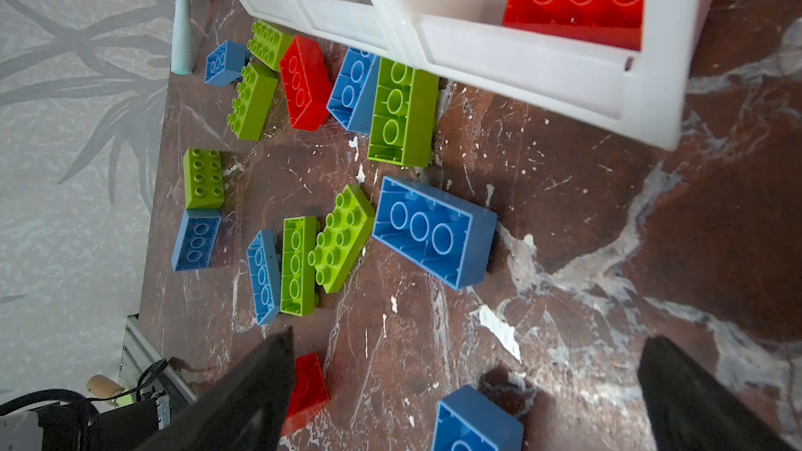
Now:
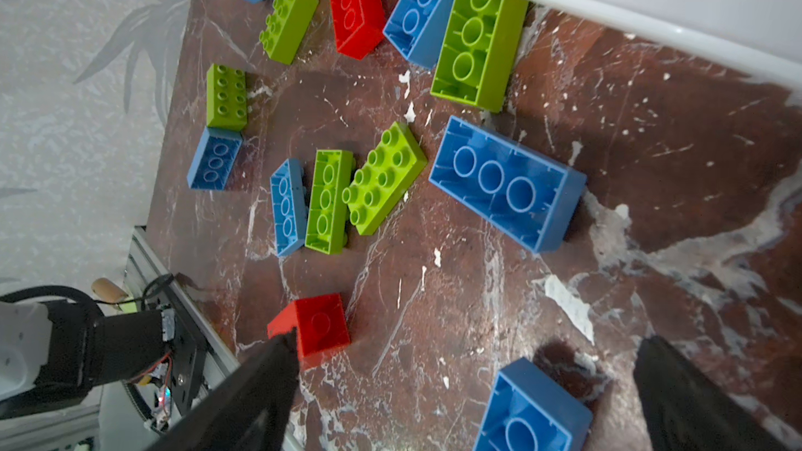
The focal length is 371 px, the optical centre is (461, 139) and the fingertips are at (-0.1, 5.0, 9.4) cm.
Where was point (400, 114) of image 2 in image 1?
[352, 176]
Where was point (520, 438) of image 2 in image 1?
out of view
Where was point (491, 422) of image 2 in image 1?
[441, 450]
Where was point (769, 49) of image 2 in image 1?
[582, 105]
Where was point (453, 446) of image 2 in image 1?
out of view
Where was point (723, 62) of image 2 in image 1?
[564, 114]
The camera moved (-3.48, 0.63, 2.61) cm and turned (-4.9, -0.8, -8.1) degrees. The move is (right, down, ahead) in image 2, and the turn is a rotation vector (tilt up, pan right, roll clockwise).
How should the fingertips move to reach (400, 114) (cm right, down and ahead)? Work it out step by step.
In image 1: (352, 176)
Lens distortion: small
Without the rotation = (352, 176) rotated by (4.9, 0.8, 8.1) degrees = (356, 129)
Shift in x = 356 - 400 = -44 px
Pixels from centre = 356 - 461 = -105 px
Depth = (focal length * move right - pixels from centre * move ahead) / shift = (371 * (-3.48) - (-105) * 2.61) / (-44) = (-1291.08 - (-274.05)) / (-44) = -1017.03 / (-44) = 23.1 cm
Right of the camera = (x - centre x) * depth / focal length = (400 - 461) * 23.1 / 371 = -3.8 cm
Down from the camera = (y - centre y) * depth / focal length = (114 - 139) * 23.1 / 371 = -1.6 cm
Offset = (right, down, depth) - fingertips = (-3.8, -1.6, 23.1) - (-0.1, 5.0, 9.4) = (-3.7, -6.6, 13.7) cm
Between the fingers? no
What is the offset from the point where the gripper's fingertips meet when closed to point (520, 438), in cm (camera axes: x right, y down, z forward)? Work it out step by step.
In image 1: out of view, so can't triangulate
Depth by eye ≈ 13.5 cm
Right of the camera ≈ 2.2 cm
Down from the camera ≈ 10.2 cm
Offset = (right, down, depth) - fingertips = (2.2, 10.2, 13.5) - (-0.1, 5.0, 9.4) = (2.3, 5.2, 4.1) cm
Between the fingers? no
